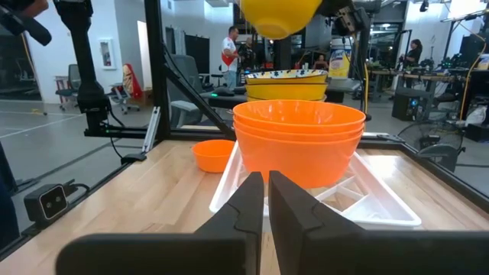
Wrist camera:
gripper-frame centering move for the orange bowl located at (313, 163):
43 millimetres right, then 27 millimetres down.
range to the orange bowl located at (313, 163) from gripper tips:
90 millimetres.
